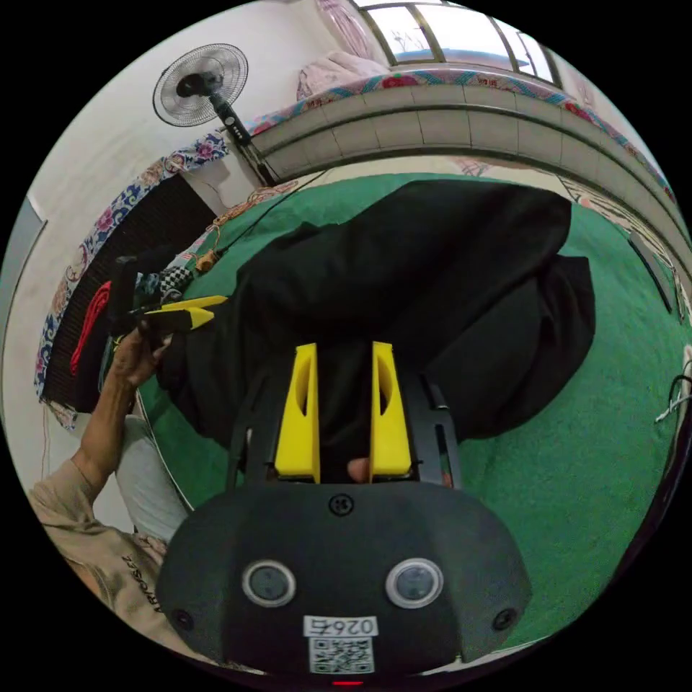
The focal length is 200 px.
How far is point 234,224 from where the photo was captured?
79.7 centimetres

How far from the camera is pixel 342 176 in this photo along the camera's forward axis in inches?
25.82

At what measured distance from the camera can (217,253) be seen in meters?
0.697

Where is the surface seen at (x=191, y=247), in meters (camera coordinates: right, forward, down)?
(-1.040, 0.995, -0.671)

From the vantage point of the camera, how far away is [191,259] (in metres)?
0.851

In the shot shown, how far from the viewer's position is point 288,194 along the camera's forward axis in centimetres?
66.2

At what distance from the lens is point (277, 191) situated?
2.730ft

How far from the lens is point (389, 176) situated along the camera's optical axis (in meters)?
0.484

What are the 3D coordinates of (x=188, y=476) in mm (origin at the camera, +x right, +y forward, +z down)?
(-332, 291, 261)

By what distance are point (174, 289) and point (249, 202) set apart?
2.105 feet

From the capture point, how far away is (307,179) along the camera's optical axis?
0.788 meters

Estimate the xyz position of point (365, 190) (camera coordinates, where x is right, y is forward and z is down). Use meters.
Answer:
(0.048, 0.474, -0.452)

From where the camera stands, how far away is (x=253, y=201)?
2.871ft
